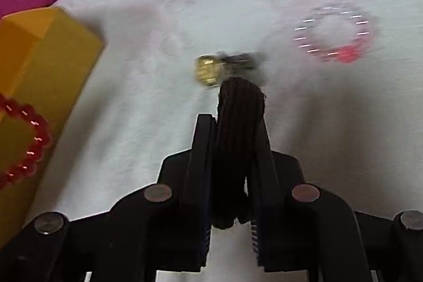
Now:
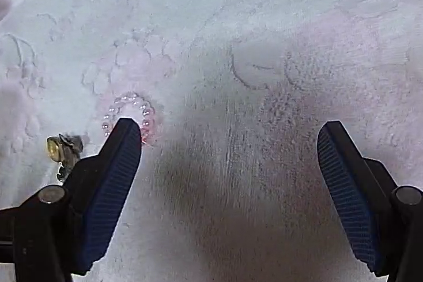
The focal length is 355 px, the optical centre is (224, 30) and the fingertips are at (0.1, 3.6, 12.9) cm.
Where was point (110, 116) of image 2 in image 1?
[306, 27]
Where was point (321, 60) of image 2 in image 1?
out of view
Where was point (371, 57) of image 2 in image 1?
out of view
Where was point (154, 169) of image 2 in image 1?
[372, 82]
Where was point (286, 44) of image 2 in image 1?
out of view
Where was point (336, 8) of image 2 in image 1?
out of view
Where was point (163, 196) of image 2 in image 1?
[388, 114]
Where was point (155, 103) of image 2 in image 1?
[368, 14]
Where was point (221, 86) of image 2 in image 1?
out of view
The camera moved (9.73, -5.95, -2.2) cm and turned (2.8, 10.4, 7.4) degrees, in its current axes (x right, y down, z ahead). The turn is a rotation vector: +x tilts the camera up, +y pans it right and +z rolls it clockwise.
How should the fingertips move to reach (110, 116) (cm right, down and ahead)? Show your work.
In image 1: (306, 27)
Lens distortion: small
Without the rotation = (306, 27) rotated by (-2.8, -10.4, -7.4) degrees = (240, 38)
Parallax in x = 240 - 110 = 130 px
Pixels from centre = 240 - 224 = 16 px
Depth = (focal length * move right - pixels from centre * move ahead) / parallax = (355 * 9.73 - 16 * (-2.2)) / 130 = (3454.15 - (-35.2)) / 130 = 3489.35 / 130 = 26.8 cm
Right of the camera ≈ -9.2 cm
Down from the camera ≈ 6.8 cm
From the fingertips = (right, down, depth) - fingertips = (-9.2, 6.8, 26.8) - (0.1, 3.6, 12.9) = (-9.3, 3.2, 13.9) cm
Between the fingers? no
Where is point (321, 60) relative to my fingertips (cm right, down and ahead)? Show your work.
In image 1: out of view, so can't triangulate
Depth by eye ≈ 20.3 cm
Right of the camera ≈ 5.7 cm
Down from the camera ≈ 1.8 cm
From the fingertips = (right, down, depth) - fingertips = (5.7, 1.8, 20.3) - (0.1, 3.6, 12.9) = (5.6, -1.8, 7.4) cm
Between the fingers? no
